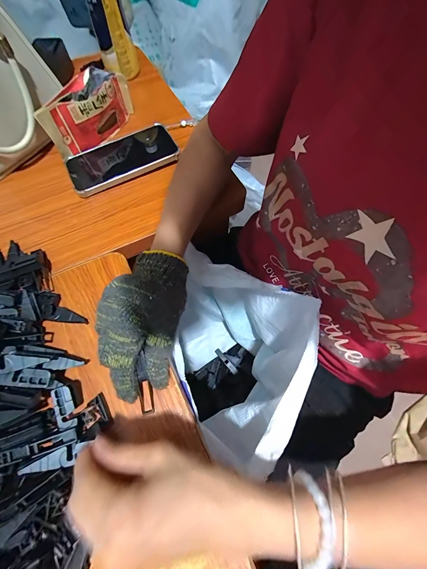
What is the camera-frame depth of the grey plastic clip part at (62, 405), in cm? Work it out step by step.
Opposite edges: (58, 387), (69, 427)
Real span across the view ~ 3.9 cm
Apparent span = sqrt((69 - 58)**2 + (427 - 387)**2) = 41 px
Focal length ~ 250 px
Distance = focal length * real span / apparent span = 250 * 3.9 / 41 = 23.8 cm
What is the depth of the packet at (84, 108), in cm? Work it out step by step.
Opposite edges: (47, 134), (126, 81)
Real span across the view ~ 15.0 cm
Apparent span = sqrt((126 - 47)**2 + (134 - 81)**2) = 95 px
Distance = focal length * real span / apparent span = 250 * 15.0 / 95 = 39.5 cm
